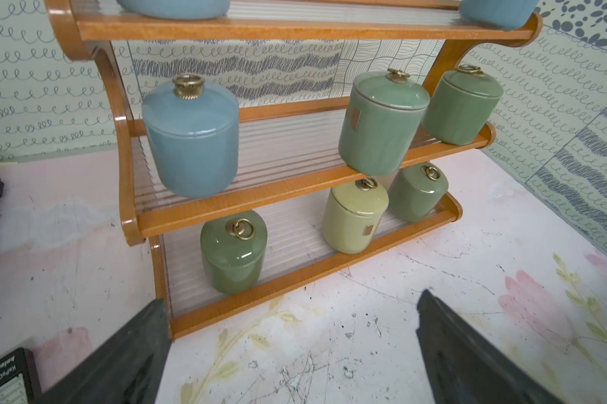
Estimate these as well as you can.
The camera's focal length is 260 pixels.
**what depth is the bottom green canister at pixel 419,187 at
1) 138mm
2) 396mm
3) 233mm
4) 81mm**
2) 396mm

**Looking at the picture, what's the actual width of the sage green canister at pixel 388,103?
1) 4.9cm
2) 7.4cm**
2) 7.4cm

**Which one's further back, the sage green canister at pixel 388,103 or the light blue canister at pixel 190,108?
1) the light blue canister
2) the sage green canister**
2) the sage green canister

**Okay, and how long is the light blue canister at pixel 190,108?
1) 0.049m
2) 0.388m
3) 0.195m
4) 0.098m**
4) 0.098m

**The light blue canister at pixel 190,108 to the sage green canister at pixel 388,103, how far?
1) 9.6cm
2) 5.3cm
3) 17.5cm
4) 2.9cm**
3) 17.5cm

